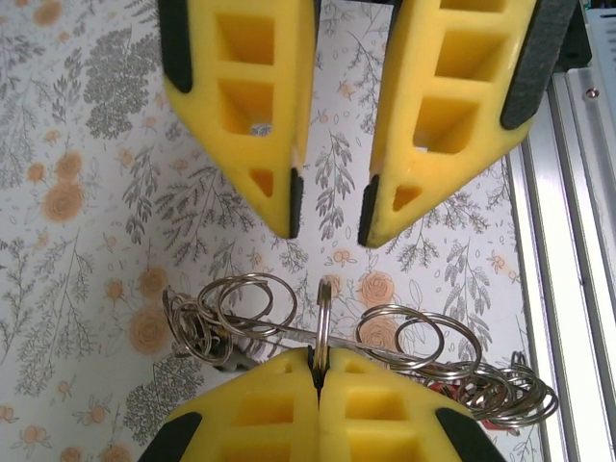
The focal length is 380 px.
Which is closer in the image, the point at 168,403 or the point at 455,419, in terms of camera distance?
the point at 455,419

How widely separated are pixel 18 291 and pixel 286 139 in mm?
406

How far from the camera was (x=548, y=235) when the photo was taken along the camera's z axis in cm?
30.4

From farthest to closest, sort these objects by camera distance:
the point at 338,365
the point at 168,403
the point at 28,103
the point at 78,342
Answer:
the point at 28,103
the point at 78,342
the point at 168,403
the point at 338,365

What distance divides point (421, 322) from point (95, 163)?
14.17 inches

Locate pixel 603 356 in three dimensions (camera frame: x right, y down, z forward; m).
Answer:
(0.213, 0.091, 0.271)

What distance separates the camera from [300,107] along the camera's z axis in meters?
0.078

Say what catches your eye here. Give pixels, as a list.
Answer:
- edge-on ring [323,308]
- red tag [441,390]

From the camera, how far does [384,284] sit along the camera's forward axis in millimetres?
310

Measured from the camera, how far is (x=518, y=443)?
0.261m

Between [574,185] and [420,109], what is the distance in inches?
12.35

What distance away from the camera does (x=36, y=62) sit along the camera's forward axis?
456 millimetres

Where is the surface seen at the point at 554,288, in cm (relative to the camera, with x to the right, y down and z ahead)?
(19.1, 4.4, 29.1)

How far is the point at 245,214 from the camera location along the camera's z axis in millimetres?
349

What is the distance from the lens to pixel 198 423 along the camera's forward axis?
0.199 feet

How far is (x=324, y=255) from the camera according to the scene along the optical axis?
1.066 feet

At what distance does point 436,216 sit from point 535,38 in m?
0.268

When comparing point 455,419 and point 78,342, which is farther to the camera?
point 78,342
